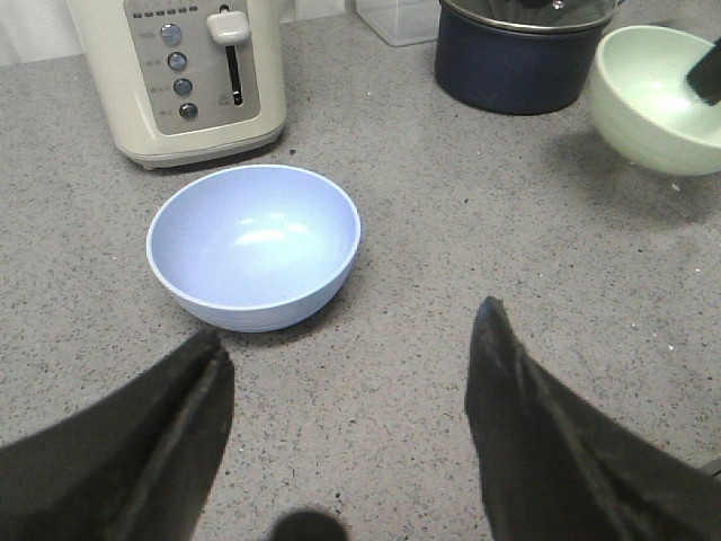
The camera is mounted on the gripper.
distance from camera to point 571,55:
20.2 inches
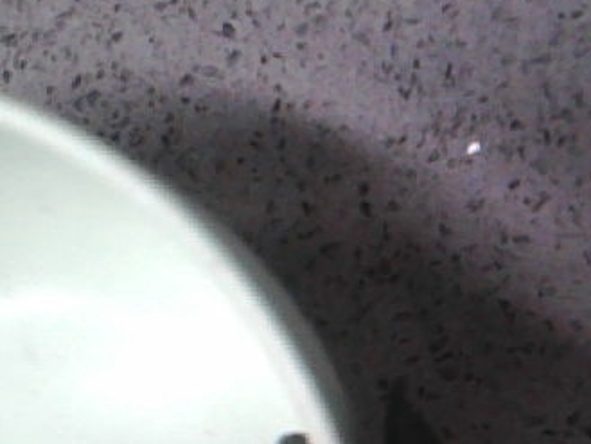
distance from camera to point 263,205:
6.4 inches
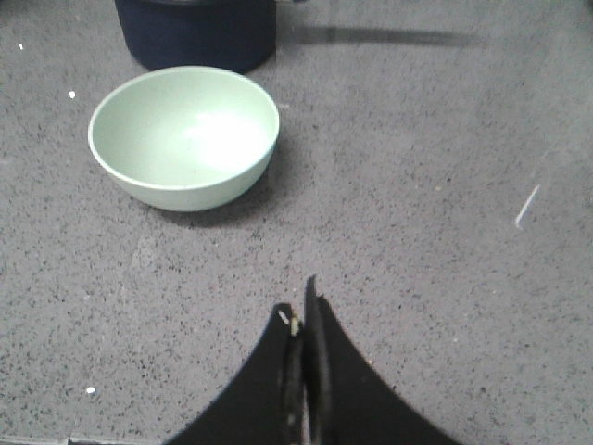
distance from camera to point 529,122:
16.2 inches
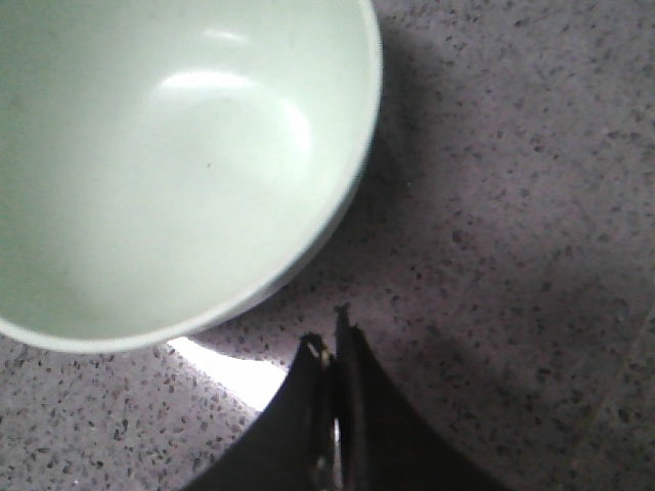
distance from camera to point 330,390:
3.6 inches
